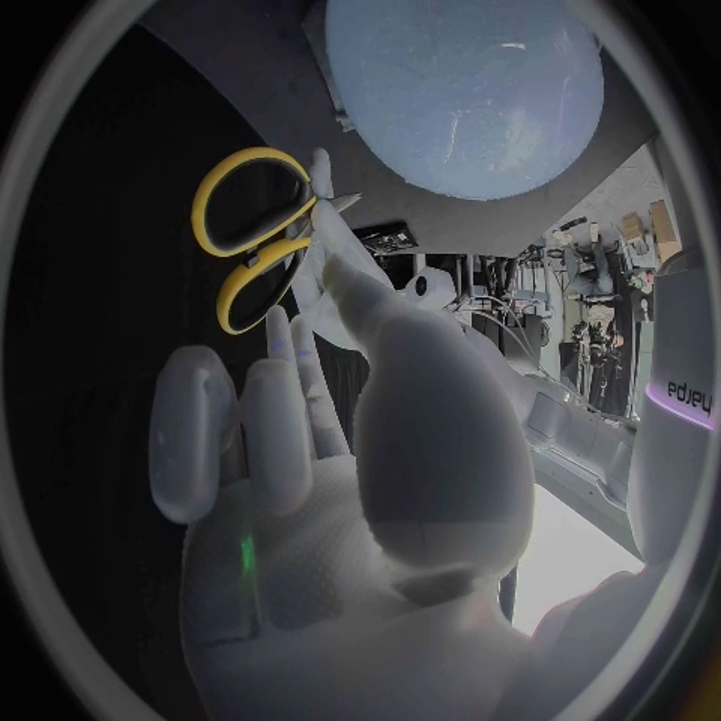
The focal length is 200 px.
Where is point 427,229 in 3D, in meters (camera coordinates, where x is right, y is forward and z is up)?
(0.185, 0.460, 0.269)

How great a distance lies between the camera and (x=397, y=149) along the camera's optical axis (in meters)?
0.093

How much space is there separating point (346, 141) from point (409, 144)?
234mm

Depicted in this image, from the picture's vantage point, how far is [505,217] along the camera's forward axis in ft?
1.137

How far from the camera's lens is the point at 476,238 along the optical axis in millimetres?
459

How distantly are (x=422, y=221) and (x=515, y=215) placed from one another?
227mm

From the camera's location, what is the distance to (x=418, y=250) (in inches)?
22.68

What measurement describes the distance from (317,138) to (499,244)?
51.9 centimetres

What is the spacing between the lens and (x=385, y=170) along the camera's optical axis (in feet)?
0.970

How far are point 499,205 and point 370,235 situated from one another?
1.052 ft

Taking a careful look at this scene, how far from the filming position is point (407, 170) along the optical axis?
0.346 feet

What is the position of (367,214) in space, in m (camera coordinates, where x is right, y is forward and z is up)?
(0.028, 0.426, 0.272)

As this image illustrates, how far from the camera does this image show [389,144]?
0.093 metres

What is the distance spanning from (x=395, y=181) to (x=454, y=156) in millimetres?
299

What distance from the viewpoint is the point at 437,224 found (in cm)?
43.6

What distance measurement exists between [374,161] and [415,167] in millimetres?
248

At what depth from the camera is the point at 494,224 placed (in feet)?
1.253

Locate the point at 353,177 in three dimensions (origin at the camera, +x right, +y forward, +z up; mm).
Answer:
(-3, 317, 268)
